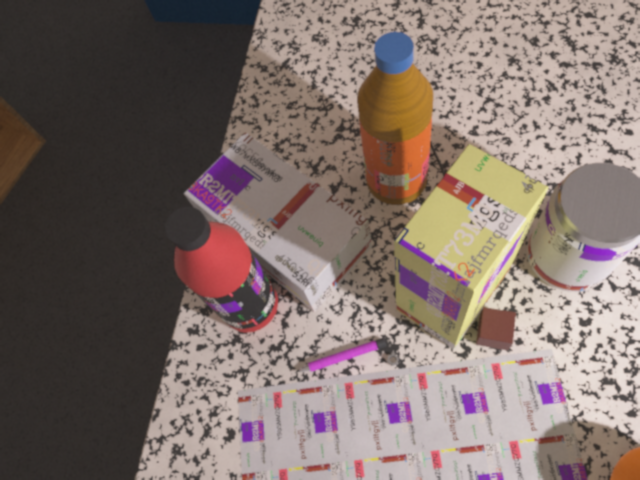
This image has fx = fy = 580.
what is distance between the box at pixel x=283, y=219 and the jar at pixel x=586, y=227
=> 262 mm
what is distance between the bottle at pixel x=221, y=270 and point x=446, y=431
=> 250 mm
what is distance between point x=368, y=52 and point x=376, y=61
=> 266 mm
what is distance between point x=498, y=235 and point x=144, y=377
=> 1354 mm
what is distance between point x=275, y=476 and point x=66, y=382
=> 1256 mm
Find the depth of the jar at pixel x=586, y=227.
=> 454 mm
